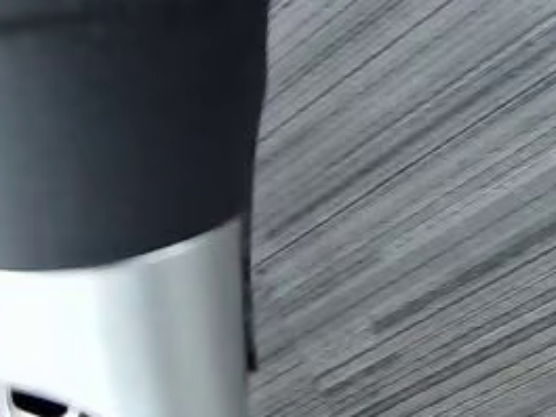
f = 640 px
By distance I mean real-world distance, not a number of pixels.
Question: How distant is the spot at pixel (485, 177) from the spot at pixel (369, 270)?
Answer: It comes to 155 mm.

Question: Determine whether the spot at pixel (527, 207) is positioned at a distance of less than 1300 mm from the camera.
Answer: yes

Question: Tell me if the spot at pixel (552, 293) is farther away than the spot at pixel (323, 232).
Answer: no

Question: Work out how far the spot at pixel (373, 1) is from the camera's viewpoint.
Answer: The depth is 624 mm.

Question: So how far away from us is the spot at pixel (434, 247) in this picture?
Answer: 624 mm, roughly.

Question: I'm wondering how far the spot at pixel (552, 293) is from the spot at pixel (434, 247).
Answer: 115 mm

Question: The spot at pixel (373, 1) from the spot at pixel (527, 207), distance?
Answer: I get 256 mm.

